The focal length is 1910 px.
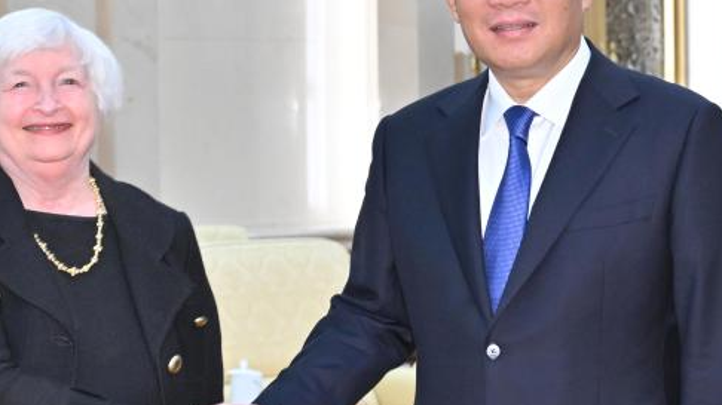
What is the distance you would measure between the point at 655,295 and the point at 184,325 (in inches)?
27.6

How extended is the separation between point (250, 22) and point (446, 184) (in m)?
7.03

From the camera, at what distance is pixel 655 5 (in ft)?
38.2

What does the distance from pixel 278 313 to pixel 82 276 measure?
13.0 ft

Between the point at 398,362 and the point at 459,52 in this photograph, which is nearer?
the point at 398,362

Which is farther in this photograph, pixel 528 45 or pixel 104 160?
pixel 104 160

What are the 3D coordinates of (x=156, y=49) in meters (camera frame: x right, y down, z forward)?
(-0.95, -0.71, 8.84)

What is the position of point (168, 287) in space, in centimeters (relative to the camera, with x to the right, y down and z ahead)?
(-28, 12, 276)

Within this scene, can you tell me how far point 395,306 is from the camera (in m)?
2.86

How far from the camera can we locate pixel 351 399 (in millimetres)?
2960

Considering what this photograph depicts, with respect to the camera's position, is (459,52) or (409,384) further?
(459,52)

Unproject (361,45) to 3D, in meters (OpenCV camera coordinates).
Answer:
(0.00, -0.83, 10.08)

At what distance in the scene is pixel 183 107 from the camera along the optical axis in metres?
9.36

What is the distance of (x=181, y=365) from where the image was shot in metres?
2.76

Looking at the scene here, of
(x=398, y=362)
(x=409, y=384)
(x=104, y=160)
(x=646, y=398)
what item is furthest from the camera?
(x=104, y=160)

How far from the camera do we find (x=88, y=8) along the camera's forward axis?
8.61 meters

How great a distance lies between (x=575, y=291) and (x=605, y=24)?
894 cm

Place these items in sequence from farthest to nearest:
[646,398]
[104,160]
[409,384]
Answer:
1. [104,160]
2. [409,384]
3. [646,398]

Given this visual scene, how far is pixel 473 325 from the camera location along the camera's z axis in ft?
8.36

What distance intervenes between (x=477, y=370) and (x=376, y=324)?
0.37m

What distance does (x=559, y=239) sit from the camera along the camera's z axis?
253 cm

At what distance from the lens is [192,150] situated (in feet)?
30.7

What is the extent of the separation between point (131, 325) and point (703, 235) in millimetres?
815
